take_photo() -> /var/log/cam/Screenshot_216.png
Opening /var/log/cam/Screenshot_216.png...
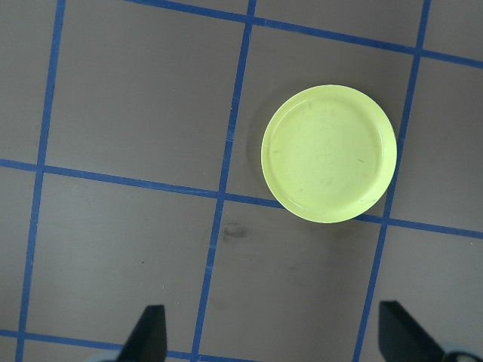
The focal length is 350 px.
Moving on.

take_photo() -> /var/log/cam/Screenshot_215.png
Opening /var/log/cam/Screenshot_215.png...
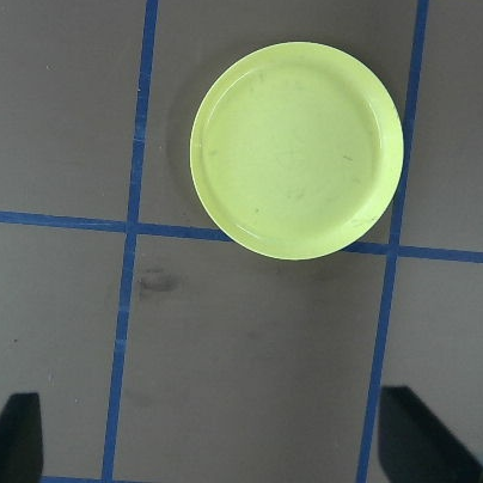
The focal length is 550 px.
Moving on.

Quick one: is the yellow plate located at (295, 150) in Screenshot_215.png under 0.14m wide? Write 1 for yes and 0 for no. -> 0
